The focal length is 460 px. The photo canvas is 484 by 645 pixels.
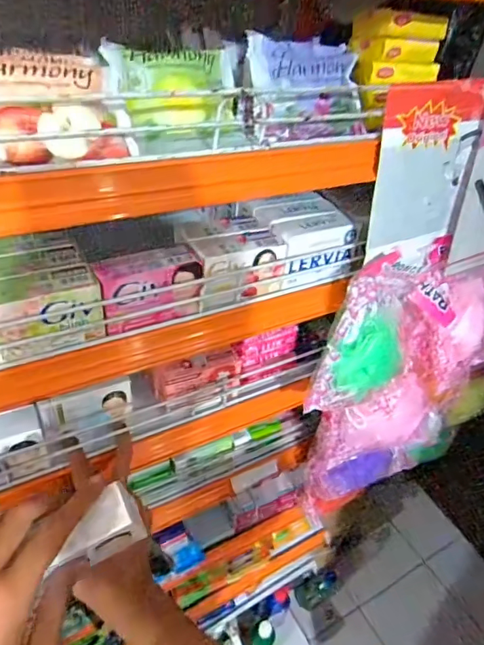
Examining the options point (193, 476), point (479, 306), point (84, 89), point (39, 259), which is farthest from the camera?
point (193, 476)

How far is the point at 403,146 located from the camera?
419mm

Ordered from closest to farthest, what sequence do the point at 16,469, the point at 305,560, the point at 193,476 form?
the point at 16,469 < the point at 193,476 < the point at 305,560

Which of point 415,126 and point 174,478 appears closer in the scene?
point 415,126

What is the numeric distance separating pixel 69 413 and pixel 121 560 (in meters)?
0.149

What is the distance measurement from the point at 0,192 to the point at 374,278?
1.126 ft

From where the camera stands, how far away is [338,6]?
41.7 centimetres

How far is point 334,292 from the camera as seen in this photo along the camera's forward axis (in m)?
0.508

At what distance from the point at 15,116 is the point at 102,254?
14.4cm

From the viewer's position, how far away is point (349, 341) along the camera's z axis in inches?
19.19

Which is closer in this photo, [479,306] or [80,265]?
[80,265]

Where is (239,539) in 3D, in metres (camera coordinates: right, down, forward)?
(-0.004, 0.421, 0.894)

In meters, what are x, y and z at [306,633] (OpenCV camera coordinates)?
(0.179, 0.861, 1.278)

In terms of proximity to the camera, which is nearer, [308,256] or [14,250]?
[14,250]

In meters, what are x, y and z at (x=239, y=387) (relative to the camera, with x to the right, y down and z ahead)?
(-0.004, 0.079, 0.556)

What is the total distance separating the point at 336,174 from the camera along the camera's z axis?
0.416 m

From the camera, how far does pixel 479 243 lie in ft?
1.764

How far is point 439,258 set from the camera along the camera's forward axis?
52.2 centimetres

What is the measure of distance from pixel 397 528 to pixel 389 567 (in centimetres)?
12.7

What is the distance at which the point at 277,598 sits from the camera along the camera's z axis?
1172 millimetres

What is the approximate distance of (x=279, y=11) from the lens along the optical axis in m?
0.424

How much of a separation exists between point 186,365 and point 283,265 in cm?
15.5

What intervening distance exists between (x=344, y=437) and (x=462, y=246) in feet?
0.884
